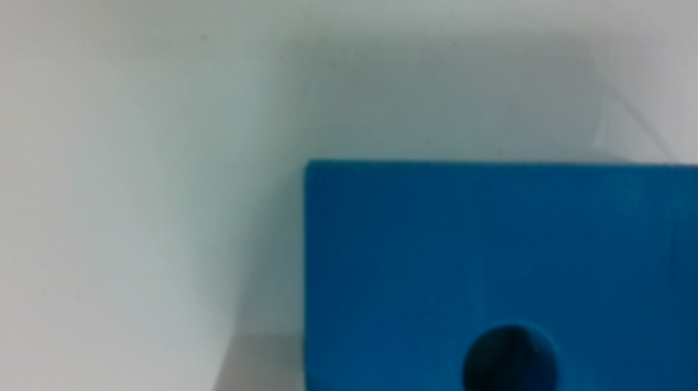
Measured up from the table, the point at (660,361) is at 0.03 m.
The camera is 0.15 m above the table.
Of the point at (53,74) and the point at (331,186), the point at (53,74) is lower.
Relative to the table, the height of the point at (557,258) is 0.03 m.
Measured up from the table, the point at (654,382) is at 0.03 m.
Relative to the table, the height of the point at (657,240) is 0.03 m.
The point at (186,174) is 0.00 m above the table.
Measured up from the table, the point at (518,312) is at 0.03 m.
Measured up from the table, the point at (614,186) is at 0.03 m.
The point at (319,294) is 0.03 m above the table.
